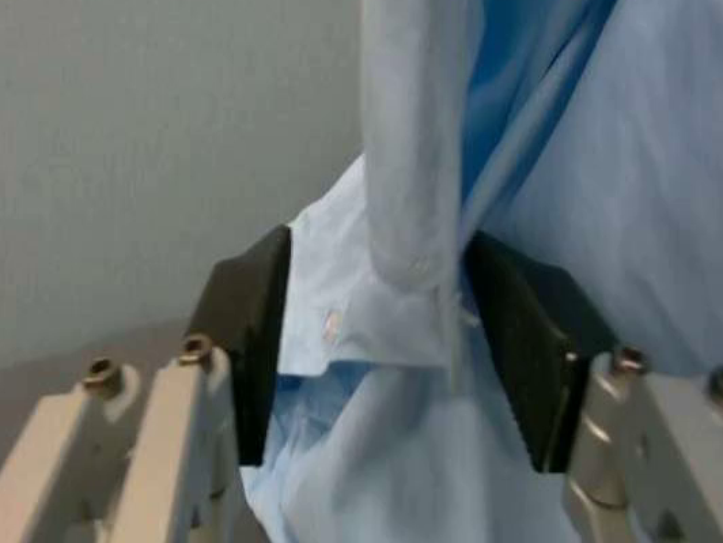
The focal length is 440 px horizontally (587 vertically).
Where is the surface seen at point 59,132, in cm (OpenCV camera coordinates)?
(-28.5, -9.8, 39.8)

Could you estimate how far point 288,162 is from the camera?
489mm

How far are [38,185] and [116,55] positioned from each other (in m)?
0.119

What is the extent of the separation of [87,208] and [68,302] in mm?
78

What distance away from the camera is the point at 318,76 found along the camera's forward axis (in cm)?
47.8

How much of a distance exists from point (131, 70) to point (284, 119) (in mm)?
154

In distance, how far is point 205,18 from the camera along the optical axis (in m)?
0.422

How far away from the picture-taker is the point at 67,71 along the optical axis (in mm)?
389

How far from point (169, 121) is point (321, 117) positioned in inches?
6.31

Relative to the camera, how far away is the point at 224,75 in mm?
441

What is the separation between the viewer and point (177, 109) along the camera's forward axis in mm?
432

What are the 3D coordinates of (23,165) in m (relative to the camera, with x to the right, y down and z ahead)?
(-0.316, -0.074, 0.393)

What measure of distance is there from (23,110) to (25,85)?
0.017 m

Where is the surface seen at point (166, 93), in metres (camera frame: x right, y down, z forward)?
(-0.193, -0.132, 0.424)

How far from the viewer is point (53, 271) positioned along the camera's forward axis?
16.68 inches

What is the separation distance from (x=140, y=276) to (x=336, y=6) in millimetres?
301

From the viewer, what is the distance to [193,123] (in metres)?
0.441

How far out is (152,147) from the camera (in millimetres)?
431
